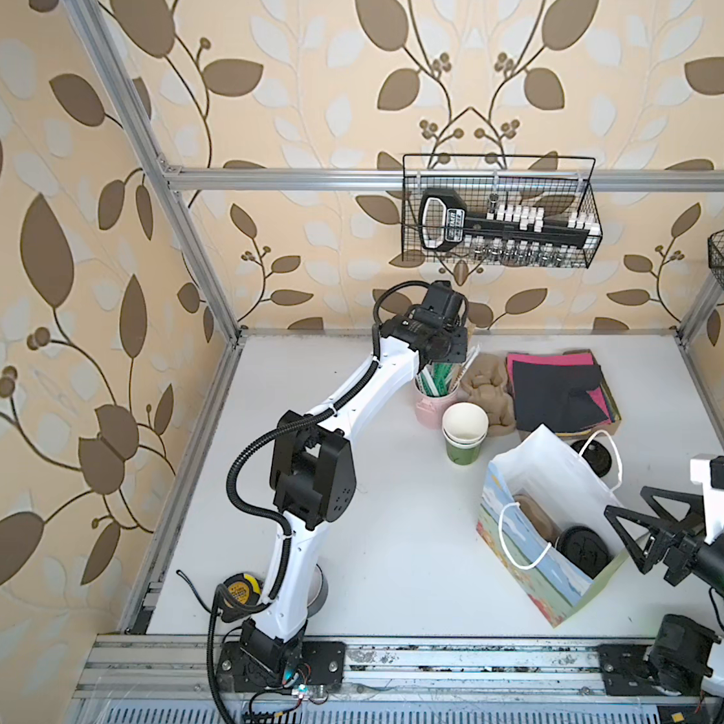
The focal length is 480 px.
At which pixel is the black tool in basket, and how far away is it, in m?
(444, 222), 0.855 m
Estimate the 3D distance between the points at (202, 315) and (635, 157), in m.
1.007
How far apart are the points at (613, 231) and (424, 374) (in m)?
0.520
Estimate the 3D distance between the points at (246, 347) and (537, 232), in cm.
77.8
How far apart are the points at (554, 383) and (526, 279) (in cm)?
26.8
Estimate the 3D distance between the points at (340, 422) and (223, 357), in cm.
81.3
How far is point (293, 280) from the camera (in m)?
1.144
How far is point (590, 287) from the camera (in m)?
1.163
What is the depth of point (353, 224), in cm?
102.7
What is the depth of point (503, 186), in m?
0.922
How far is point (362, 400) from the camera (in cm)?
60.2
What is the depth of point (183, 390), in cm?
101.5
